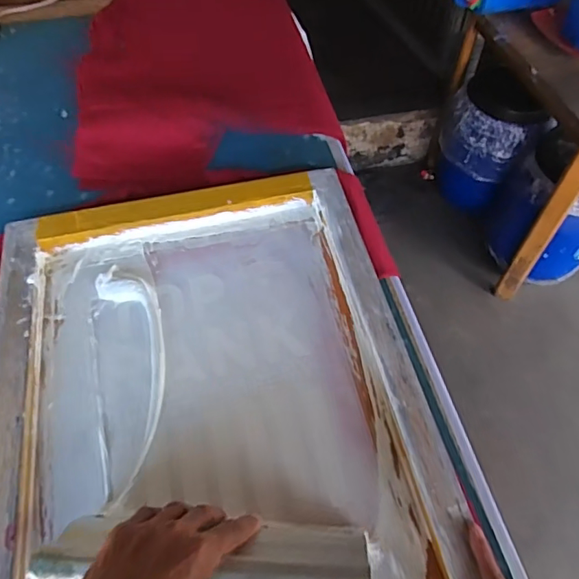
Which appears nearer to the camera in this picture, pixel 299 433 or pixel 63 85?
pixel 299 433

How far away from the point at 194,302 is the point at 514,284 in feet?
4.297

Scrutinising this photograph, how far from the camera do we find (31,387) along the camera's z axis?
0.610 metres

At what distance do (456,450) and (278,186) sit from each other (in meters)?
0.416

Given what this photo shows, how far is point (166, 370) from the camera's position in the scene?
0.631 m

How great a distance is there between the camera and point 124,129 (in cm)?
79.0

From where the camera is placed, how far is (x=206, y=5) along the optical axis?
1016mm

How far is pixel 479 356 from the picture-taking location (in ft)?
5.767

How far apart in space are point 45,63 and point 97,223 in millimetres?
445

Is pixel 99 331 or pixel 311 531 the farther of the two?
pixel 99 331

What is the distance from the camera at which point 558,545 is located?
1.453 m

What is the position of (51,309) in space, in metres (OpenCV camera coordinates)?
(-0.300, 0.021, 0.675)

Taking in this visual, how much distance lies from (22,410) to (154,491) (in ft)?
0.547

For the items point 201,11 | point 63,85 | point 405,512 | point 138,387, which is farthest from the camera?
point 201,11

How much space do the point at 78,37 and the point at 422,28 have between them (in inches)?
56.51

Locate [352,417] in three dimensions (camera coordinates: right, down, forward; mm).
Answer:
(74, 143, 598)

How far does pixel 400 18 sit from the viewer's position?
2.008 metres

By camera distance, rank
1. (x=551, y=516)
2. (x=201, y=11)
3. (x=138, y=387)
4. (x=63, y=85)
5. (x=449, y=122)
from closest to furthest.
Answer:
(x=138, y=387) < (x=63, y=85) < (x=201, y=11) < (x=551, y=516) < (x=449, y=122)

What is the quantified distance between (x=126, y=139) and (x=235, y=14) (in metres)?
0.429

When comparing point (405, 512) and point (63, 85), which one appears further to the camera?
point (63, 85)

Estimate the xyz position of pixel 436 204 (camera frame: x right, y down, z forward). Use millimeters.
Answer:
(586, -342, 1958)

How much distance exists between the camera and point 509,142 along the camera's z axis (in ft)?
4.964

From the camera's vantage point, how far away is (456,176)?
182.1cm
